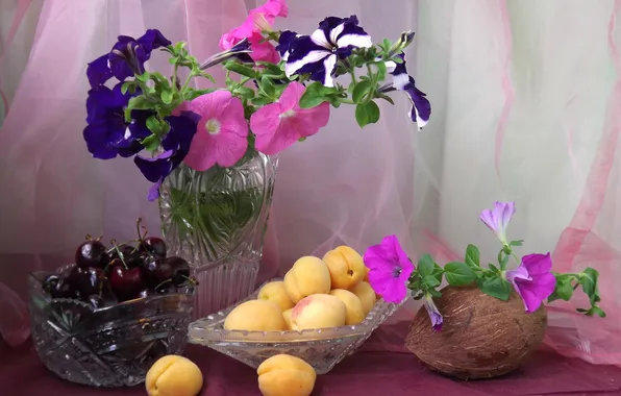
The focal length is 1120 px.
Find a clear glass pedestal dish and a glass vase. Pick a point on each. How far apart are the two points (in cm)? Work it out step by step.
Clear glass pedestal dish: at (289, 342), depth ≈ 93.1 cm
Glass vase: at (220, 225), depth ≈ 101.8 cm
Offset in the image plane ≈ 11.5 cm
Depth offset = 101.8 - 93.1 = 8.7 cm
Straight-line distance = √(offset in the image plane² + depth offset²) = √(11.5² + 8.7²) = 14.4 cm
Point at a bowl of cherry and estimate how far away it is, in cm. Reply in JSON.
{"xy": [112, 312], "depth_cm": 91.6}
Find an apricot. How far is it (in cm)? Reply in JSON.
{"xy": [255, 317], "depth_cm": 94.7}
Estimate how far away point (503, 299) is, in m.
0.936
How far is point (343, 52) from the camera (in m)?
0.904
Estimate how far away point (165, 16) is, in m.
1.096
